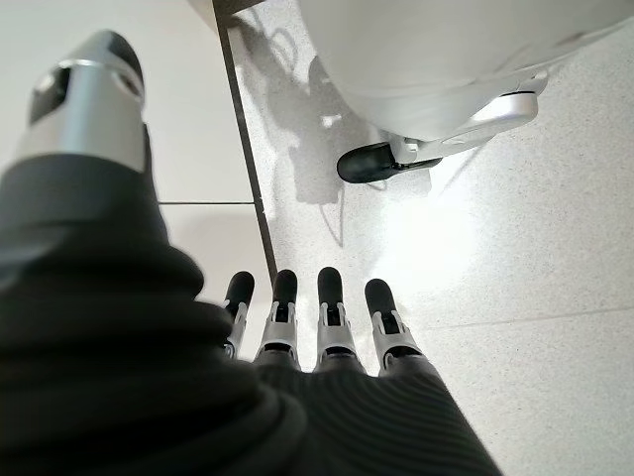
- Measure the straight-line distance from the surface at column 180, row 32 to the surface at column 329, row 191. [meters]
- 0.34 meters
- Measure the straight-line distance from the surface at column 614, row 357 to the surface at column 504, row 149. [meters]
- 0.37 meters
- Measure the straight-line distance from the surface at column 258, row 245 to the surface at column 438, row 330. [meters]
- 0.35 meters
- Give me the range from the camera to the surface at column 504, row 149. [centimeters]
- 52 centimeters
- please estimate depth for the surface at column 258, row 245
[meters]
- 0.56 meters
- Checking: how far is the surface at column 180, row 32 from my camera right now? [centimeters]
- 45 centimeters
